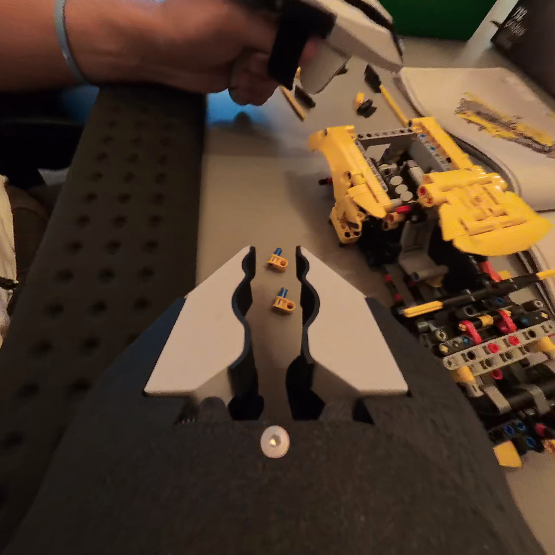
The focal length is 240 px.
1. Give the depth of point (303, 297) relative to the camera. Report lengths in millimetres.
110
2. Of the two, point (371, 100) and point (161, 164), which one is farther back?
point (371, 100)
3. Taking depth into account, what's the distance between point (371, 100) and point (542, 513)? Report lengths in millimetres.
376
4. Camera-to-point (369, 292) range? Report lengths in millimetres.
187
5. Say the depth of point (542, 513). Report lengths in millimetres.
137
6. Is point (390, 179) farther from the camera than point (476, 342)?
yes
